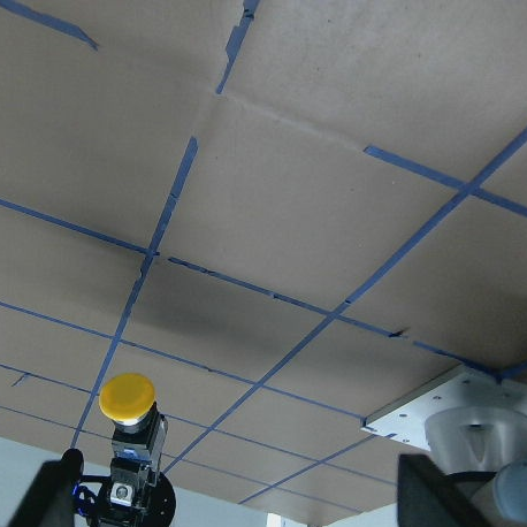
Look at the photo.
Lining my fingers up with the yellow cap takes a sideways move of 3 in to the left.
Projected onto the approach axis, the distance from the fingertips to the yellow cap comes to 15 in.
